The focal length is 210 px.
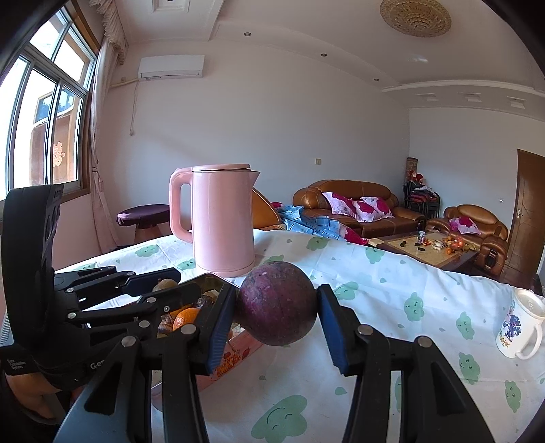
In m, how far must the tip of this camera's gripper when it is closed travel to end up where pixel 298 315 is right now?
0.032

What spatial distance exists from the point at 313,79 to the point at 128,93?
8.344 ft

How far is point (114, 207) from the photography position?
6.271 feet

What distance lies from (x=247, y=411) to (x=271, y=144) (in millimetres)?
2722

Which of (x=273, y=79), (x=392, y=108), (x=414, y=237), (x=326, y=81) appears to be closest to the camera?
(x=414, y=237)

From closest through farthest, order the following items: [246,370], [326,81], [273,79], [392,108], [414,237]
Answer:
[246,370] → [414,237] → [273,79] → [326,81] → [392,108]

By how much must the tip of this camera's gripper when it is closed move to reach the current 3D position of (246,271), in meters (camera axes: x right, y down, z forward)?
(-0.062, 0.042, 0.317)

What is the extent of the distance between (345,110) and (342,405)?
3576 millimetres

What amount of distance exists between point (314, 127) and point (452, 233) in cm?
255.0

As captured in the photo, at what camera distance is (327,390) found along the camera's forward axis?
18.1cm

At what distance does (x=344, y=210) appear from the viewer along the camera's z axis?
93.60 inches

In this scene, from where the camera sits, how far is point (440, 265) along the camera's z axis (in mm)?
1172

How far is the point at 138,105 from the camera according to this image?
1.692 meters

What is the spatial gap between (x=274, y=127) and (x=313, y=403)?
109.92 inches

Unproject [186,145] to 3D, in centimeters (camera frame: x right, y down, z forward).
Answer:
(-102.7, -103.5, 210.6)

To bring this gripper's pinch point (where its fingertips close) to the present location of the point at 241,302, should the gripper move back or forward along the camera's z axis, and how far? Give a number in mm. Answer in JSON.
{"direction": "back", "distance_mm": 21}

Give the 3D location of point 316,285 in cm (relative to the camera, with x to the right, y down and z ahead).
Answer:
(8.3, 10.1, 40.6)

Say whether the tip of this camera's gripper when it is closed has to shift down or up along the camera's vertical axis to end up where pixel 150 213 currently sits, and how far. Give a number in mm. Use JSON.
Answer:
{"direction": "up", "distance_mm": 238}

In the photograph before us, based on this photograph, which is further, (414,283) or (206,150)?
(206,150)

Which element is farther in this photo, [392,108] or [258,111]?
[392,108]

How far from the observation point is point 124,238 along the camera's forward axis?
197.0cm

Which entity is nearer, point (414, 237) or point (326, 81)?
point (414, 237)

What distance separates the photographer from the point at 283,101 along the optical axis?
2399mm

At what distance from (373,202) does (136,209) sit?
9.921 ft

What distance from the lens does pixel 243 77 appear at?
208.9 cm

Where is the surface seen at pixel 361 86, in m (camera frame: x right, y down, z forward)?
(1.520, -2.621, 2.776)

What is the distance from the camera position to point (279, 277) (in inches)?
4.24
